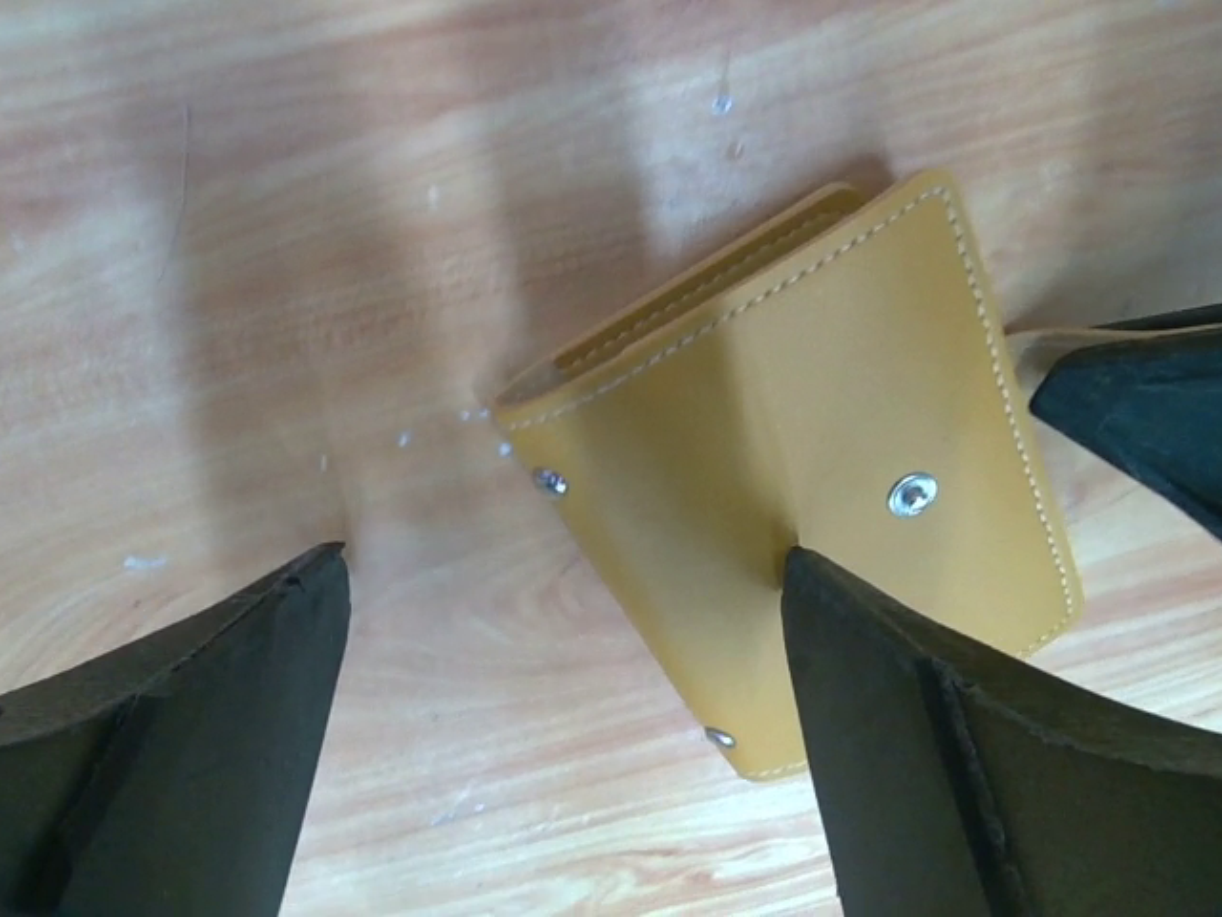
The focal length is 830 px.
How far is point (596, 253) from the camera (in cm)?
13.7
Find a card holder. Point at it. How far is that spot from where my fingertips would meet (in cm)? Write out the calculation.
Where the fingertips would meet: at (562, 564), depth ~ 14.9 cm
Card holder: at (789, 409), depth ~ 13.8 cm
Ahead = object depth - fingertip depth = 13.8 - 14.9 = -1.1 cm
Right of the fingertips ~ 3.8 cm
Down from the fingertips ~ -2.7 cm
Total distance = sqrt(ahead**2 + right**2 + down**2) = sqrt((-1.1)**2 + 3.8**2 + (-2.7)**2) = 4.8 cm
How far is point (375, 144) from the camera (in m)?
0.125
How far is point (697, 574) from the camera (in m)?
0.148
